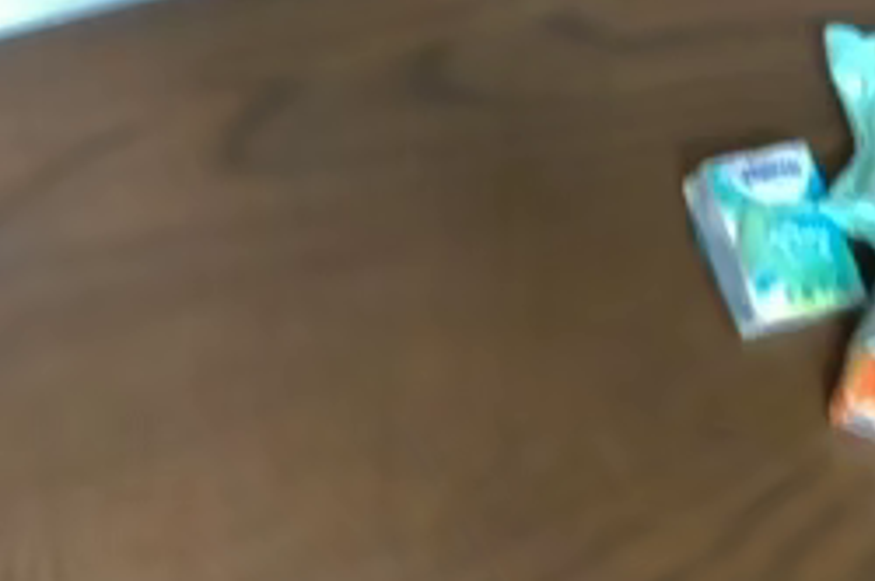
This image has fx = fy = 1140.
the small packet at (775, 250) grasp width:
5.0 cm.
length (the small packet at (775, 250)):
7.8 cm.
